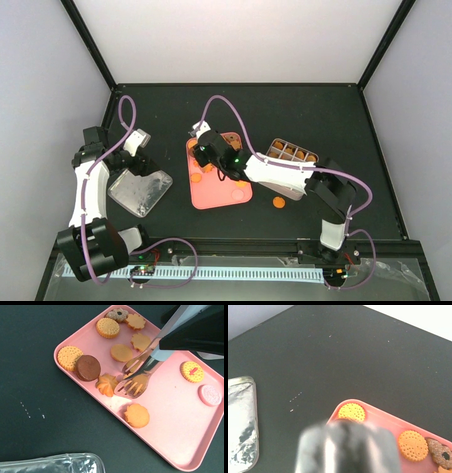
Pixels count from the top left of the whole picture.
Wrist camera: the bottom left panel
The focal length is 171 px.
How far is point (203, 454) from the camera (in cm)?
27.2
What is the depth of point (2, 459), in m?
0.230
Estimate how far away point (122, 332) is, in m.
0.353
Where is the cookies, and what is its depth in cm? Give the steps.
Pixel: (107, 327)
Opposite edges: (96, 324), (119, 332)
Size in pixels = sqrt((119 - 96)^2 + (332 - 324)^2) = 24 px
Actual size ≈ 4.7 cm
Distance from the camera = focal length * actual size / size in pixels = 171 * 4.7 / 24 = 33.5 cm
